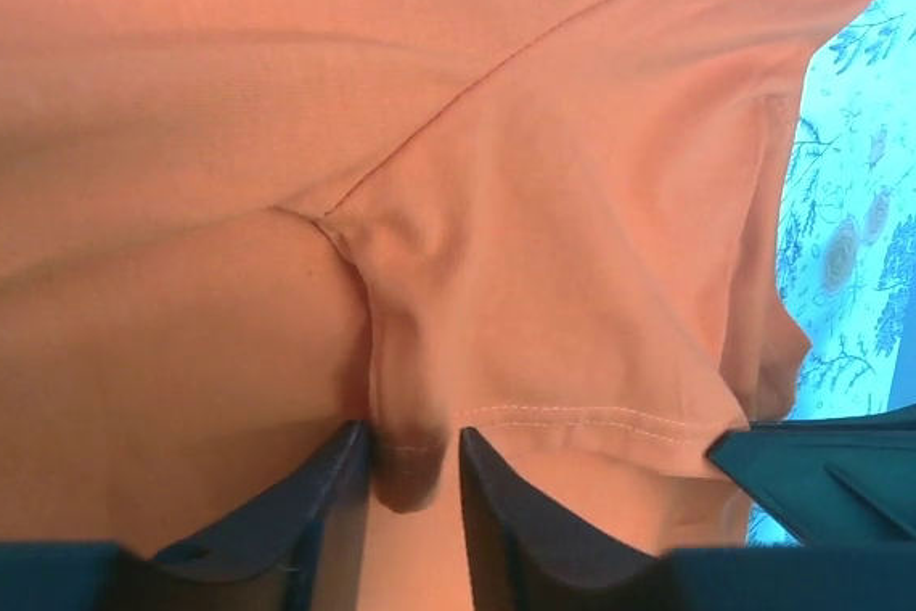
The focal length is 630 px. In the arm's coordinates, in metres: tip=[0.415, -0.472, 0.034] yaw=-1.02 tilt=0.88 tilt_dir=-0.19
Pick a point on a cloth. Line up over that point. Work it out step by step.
Cloth: at (237, 211)
Spot straight below the gripper: (409, 437)
Offset right in the picture ~ -0.037 m
Offset up in the picture ~ 0.053 m
Picture right, in the arm's axes = (cos(yaw), sin(yaw)) = (cos(-1.02), sin(-1.02)) = (0.523, -0.852)
Picture up, in the arm's axes = (-sin(yaw), cos(yaw)) = (0.852, 0.523)
Move = offset right * picture right + offset up * picture up = -0.037 * (0.523, -0.852) + 0.053 * (0.852, 0.523) = (0.026, 0.059) m
Goal = tip + move = (0.415, -0.472) + (0.026, 0.059) = (0.441, -0.413) m
Length of the move = sqrt(0.026**2 + 0.059**2) = 0.064 m
Lined up before moving (within 0.02 m)? 0.064 >= 0.02, so no
